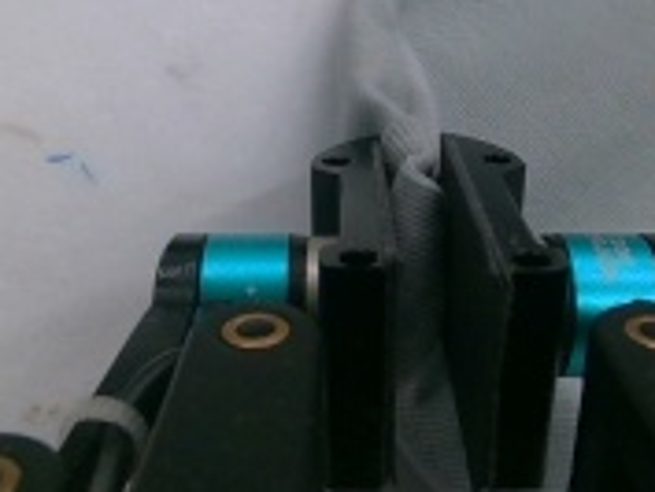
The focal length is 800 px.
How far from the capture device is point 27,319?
10.3 cm

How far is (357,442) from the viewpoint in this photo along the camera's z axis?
0.262 ft

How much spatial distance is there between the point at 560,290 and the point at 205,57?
0.238 ft

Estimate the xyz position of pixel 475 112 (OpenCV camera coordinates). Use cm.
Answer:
(2.0, -1.8, 10.6)

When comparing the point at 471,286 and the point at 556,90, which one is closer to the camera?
the point at 471,286

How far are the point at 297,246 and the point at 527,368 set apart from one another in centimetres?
2.5

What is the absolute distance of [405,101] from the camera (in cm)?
10.2

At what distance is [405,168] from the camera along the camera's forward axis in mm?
93

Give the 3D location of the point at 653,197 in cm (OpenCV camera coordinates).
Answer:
(4.2, -0.6, 10.2)

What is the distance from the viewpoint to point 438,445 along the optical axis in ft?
0.290

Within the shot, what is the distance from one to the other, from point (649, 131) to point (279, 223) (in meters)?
0.052

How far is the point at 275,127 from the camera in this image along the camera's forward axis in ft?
0.391

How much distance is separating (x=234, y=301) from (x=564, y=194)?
0.047 metres

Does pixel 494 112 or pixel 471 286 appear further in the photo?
pixel 494 112

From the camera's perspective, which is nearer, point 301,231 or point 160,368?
point 160,368

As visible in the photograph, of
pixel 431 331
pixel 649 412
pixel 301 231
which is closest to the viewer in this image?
pixel 649 412

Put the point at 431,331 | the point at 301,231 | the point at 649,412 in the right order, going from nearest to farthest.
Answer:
1. the point at 649,412
2. the point at 431,331
3. the point at 301,231

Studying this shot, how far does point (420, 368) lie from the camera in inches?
3.55

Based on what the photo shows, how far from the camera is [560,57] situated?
111mm

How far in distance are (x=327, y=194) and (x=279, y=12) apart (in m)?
0.051

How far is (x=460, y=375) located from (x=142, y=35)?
7.4 cm

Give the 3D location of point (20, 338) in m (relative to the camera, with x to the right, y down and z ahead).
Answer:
(-0.038, 0.012, 0.102)

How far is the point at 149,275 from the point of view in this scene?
0.107m
